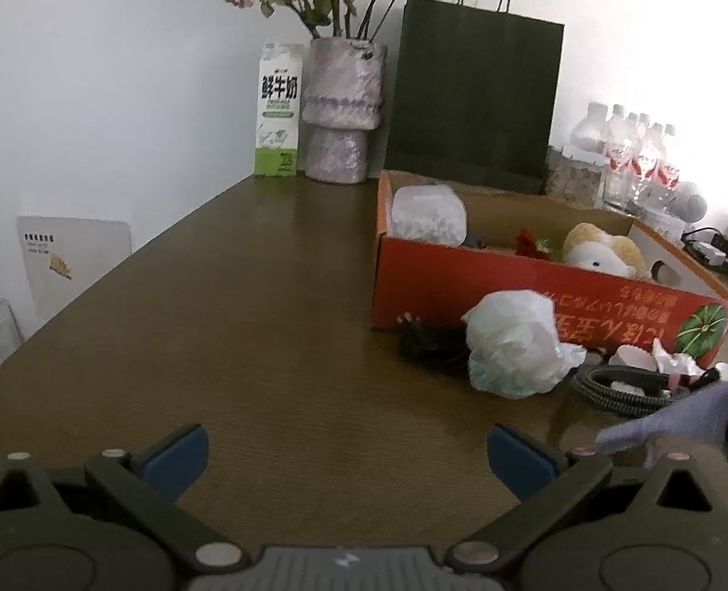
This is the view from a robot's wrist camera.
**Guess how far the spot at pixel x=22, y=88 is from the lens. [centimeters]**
76.6 cm

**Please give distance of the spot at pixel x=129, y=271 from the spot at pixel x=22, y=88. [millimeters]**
908 mm

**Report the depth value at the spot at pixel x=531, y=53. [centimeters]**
57.3 cm

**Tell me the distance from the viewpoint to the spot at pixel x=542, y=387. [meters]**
0.254 m

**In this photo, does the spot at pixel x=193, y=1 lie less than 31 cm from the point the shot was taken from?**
No

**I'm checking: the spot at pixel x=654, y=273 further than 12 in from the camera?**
Yes

